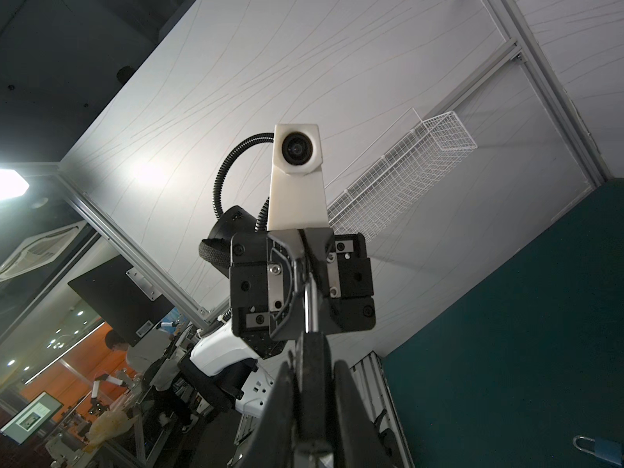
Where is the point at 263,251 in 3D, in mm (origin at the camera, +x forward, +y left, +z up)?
(184, 33, -11)

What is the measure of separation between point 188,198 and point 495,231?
2.675 ft

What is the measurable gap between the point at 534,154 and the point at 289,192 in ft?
2.462

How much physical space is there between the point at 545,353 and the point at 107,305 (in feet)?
3.255

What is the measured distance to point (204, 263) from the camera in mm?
729

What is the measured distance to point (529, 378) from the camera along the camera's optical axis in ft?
1.512

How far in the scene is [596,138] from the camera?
23.88 inches

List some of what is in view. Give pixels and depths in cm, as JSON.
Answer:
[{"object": "black padlock", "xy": [312, 405], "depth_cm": 7.8}]

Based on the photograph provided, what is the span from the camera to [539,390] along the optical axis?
0.436m

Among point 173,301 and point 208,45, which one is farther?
point 173,301

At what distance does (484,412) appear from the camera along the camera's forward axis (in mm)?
473

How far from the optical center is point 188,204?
69.2 centimetres

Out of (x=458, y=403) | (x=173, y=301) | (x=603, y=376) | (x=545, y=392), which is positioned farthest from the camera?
(x=173, y=301)

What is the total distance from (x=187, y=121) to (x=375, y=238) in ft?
1.816

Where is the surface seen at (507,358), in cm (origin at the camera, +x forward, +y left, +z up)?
(50.7, -37.5, -22.4)

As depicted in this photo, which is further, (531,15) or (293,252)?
(531,15)

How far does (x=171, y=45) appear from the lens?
0.607 metres

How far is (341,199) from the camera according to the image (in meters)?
0.668
